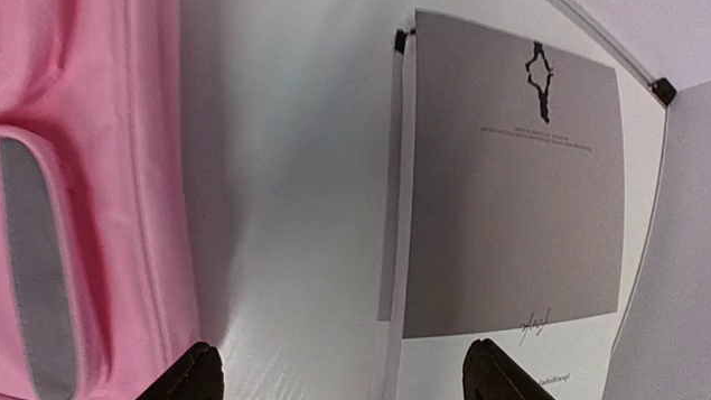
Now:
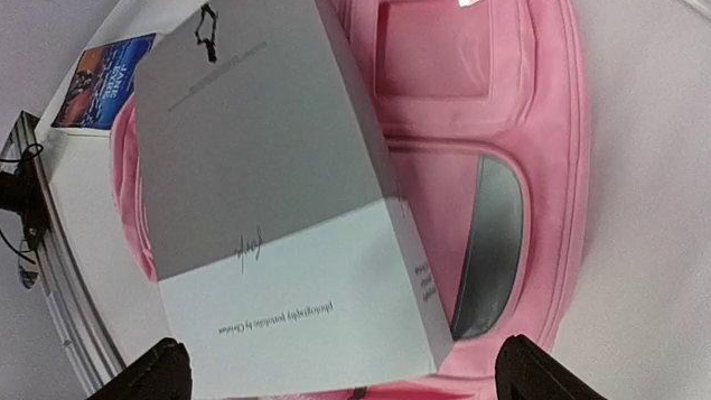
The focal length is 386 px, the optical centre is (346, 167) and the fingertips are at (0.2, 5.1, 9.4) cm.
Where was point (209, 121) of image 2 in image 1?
out of view
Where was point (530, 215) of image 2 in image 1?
[72, 217]
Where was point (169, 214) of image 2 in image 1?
out of view
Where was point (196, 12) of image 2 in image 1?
out of view
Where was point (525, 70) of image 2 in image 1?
out of view
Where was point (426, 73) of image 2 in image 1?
out of view
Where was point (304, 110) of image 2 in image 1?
out of view
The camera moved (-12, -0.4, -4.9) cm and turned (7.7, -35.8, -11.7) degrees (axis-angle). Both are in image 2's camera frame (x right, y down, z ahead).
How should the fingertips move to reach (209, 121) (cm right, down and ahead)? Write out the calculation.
Same point in image 1: out of view, so can't triangulate
Depth ~ 23.6 cm
Right of the camera ~ -8.8 cm
Down from the camera ~ -3.0 cm
From the fingertips = (right, down, depth) - fingertips = (-8.8, -3.0, 23.6) - (0.2, 5.1, 9.4) = (-9.0, -8.1, 14.2) cm
Would the fingertips close on that exact spot? no
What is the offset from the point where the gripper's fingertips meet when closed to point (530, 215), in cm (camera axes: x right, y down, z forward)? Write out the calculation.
Same point in image 1: (72, 217)
Lens distortion: too large to triangulate
Depth ~ 19.5 cm
Right of the camera ~ 10.1 cm
Down from the camera ~ 2.6 cm
From the fingertips = (right, down, depth) - fingertips = (10.1, 2.6, 19.5) - (0.2, 5.1, 9.4) = (9.9, -2.5, 10.1) cm
Would the fingertips close on that exact spot? no
